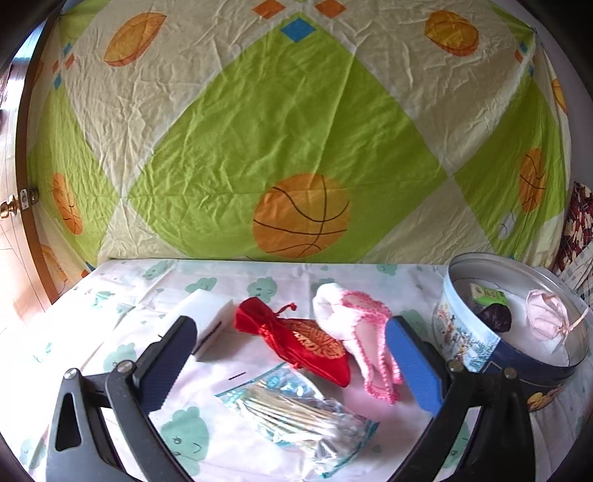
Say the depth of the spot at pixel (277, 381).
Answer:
roughly 0.168 m
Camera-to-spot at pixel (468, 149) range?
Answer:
roughly 0.264 m
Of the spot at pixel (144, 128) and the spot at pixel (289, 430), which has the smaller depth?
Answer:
the spot at pixel (289, 430)
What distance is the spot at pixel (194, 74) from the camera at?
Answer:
roughly 0.232 m
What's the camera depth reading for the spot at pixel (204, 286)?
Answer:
roughly 0.334 m
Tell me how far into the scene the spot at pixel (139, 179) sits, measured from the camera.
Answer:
roughly 0.305 m
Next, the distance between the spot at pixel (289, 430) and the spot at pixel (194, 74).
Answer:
roughly 0.421 m
